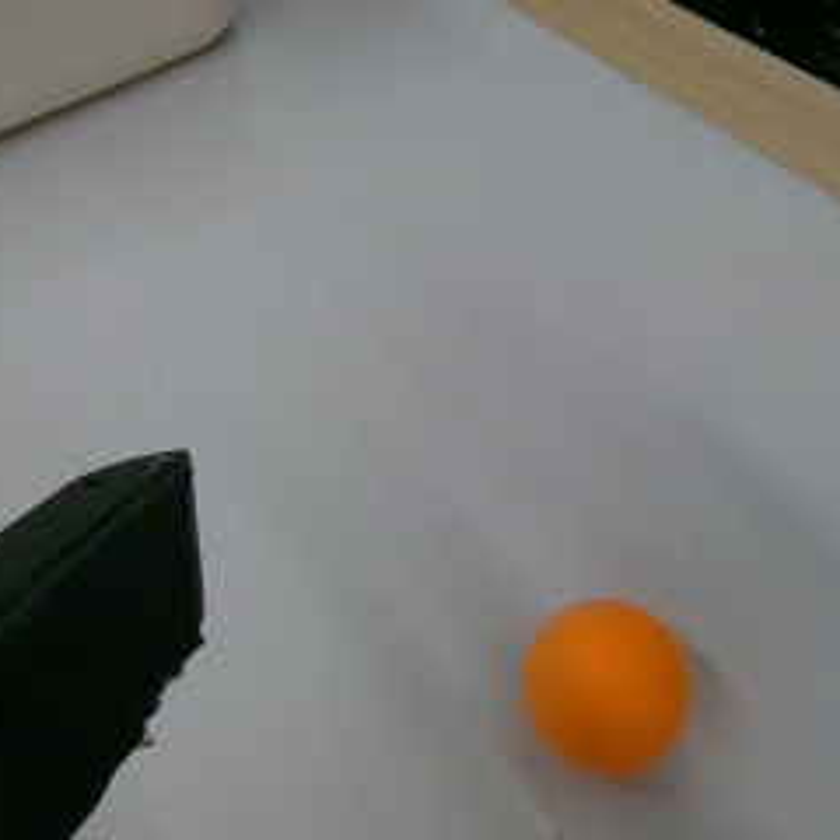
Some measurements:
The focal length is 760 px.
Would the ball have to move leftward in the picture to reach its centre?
yes
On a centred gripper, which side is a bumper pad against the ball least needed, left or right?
left
